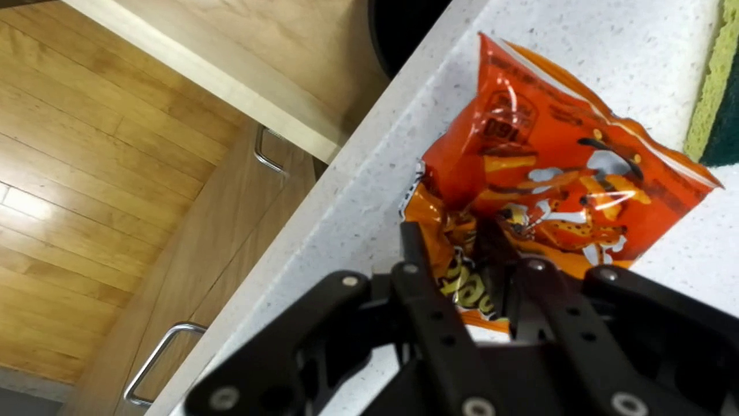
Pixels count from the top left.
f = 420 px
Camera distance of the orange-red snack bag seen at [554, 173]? ~0.144 meters.
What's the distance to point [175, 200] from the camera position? ~1.055 meters.
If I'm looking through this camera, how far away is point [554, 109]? ~0.134 meters.
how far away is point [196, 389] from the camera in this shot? ~0.084 meters.
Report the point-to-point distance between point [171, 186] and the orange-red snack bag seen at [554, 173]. ~1.050 meters.
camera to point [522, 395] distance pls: ~0.083 meters.
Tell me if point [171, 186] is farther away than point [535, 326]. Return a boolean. True
